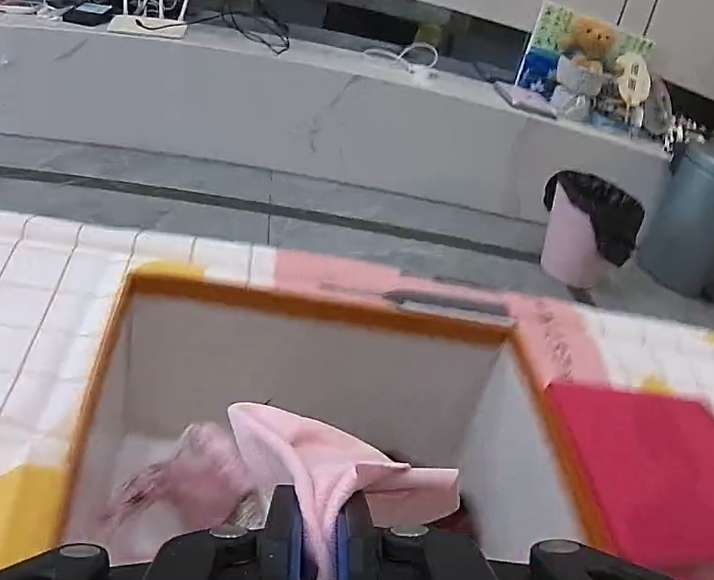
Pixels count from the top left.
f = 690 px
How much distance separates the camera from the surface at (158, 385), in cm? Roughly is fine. 37 centimeters
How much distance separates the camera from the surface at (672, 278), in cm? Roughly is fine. 179 centimeters
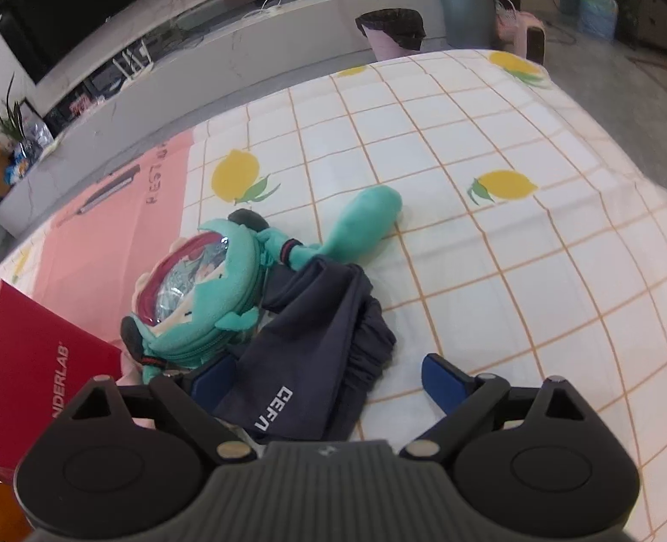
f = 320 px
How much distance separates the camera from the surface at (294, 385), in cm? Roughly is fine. 14 centimeters
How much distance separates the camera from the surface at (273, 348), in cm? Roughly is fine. 15 centimeters
